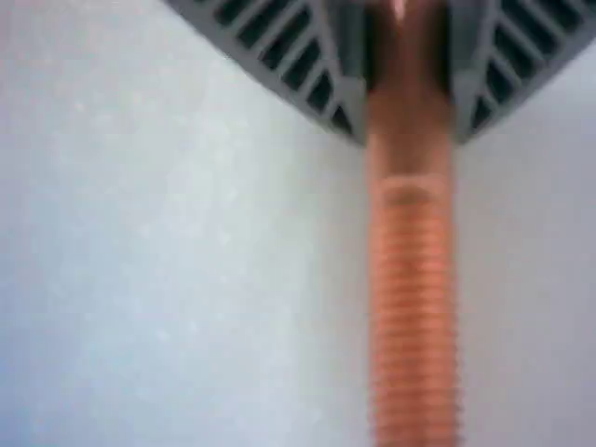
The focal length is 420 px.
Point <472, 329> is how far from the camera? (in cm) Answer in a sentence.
The estimated depth of point <472, 329> from the camera is 13.2 cm.
